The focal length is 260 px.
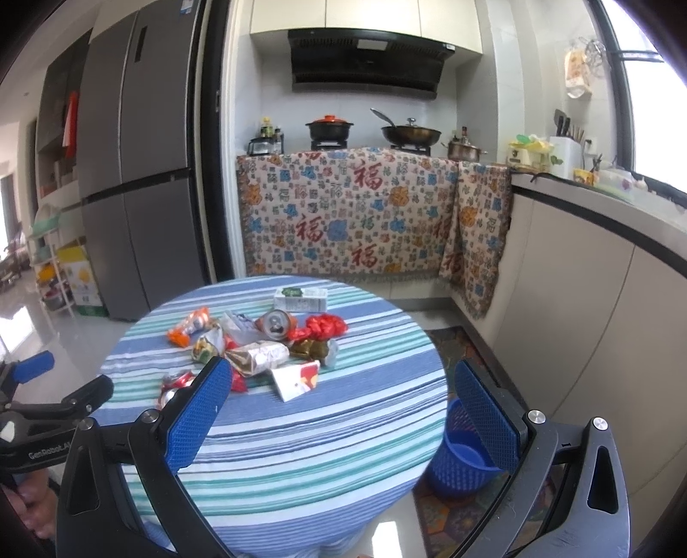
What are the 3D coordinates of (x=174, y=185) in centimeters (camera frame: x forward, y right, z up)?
(95.0, -73.0, 43.8)

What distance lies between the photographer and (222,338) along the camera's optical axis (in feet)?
1.410

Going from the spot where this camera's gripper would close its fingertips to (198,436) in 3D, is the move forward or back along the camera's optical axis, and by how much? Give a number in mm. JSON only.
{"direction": "back", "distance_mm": 54}

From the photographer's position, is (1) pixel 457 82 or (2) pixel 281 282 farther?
(1) pixel 457 82

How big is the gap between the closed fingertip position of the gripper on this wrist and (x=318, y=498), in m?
0.231

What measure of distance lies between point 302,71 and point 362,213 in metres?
0.979

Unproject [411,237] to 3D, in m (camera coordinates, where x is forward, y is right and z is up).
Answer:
(1.155, 0.324, 0.210)

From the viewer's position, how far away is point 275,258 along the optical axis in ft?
3.870

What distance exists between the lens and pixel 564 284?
21.50 inches

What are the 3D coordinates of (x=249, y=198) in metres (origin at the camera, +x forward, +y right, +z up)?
(1.051, -0.383, 0.367)

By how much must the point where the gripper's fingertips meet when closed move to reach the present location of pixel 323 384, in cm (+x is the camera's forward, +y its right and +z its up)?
(26.7, -2.6, -12.1)

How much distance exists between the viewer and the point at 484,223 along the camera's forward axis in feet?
2.952

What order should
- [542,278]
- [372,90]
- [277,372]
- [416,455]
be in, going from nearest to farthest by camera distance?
[416,455] → [277,372] → [542,278] → [372,90]

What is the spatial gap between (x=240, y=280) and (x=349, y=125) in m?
0.989

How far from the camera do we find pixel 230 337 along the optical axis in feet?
1.433

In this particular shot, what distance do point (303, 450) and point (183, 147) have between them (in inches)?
46.21

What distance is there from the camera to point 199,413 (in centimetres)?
8.0

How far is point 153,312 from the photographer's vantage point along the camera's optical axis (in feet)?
1.797

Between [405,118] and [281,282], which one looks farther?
[405,118]

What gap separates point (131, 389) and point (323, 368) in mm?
353

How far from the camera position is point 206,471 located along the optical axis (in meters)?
0.240

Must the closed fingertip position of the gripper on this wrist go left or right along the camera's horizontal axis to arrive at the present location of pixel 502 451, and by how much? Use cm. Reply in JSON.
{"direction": "right", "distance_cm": 5.2}

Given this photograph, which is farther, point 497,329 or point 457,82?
point 457,82

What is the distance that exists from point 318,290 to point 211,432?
38.3 cm

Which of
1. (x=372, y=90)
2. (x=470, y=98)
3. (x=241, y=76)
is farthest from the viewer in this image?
(x=372, y=90)

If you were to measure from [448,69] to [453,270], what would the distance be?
1385mm

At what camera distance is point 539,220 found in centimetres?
63.8
